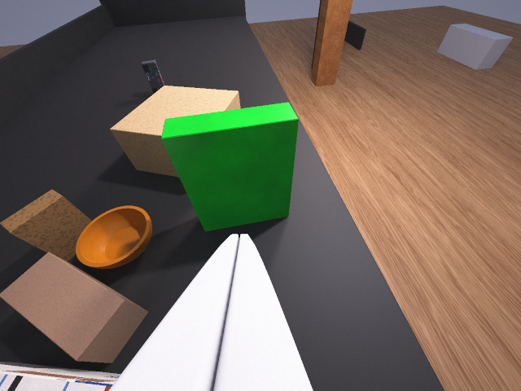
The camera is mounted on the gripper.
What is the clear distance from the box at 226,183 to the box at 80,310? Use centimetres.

12.3 centimetres

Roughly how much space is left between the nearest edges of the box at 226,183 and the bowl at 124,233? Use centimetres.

6.8 centimetres

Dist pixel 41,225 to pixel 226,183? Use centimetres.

23.8 centimetres

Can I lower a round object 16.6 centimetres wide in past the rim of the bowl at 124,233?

No

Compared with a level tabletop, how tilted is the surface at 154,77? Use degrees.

90°

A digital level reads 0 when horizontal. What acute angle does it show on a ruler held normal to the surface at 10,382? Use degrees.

90°

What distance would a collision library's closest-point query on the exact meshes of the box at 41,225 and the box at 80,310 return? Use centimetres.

2.8 centimetres

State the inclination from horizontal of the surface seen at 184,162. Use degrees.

90°

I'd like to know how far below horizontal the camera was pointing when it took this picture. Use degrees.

50°

